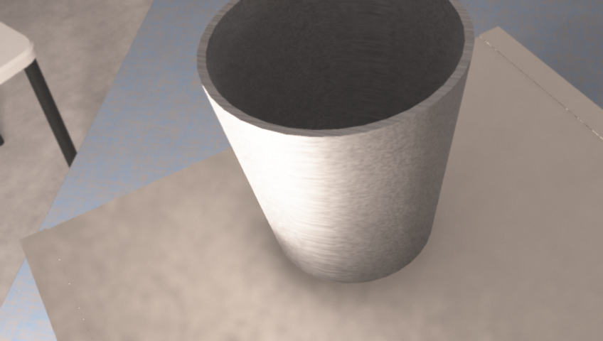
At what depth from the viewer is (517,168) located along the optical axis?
348mm

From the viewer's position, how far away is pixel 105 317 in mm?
320

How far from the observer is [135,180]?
3.213ft

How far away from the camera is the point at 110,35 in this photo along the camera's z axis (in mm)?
2322

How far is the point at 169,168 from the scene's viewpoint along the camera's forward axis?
987 millimetres

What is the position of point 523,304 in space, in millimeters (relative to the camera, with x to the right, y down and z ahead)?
(80, 48, 303)

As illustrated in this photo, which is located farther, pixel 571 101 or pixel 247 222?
pixel 571 101

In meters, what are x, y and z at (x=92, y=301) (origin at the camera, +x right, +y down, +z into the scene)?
(-0.081, 0.051, 0.326)

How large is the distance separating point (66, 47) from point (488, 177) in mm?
2117

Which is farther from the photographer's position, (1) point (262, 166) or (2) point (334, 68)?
(2) point (334, 68)

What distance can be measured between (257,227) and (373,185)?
88mm

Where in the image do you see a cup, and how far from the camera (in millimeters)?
[339, 81], 332 millimeters

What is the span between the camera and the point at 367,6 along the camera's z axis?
31.0 centimetres

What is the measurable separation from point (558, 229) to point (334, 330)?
0.10 metres

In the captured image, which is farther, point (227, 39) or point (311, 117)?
point (311, 117)

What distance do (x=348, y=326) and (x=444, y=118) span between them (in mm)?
89

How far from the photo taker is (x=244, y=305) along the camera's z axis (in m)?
0.32

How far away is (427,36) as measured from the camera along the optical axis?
300mm
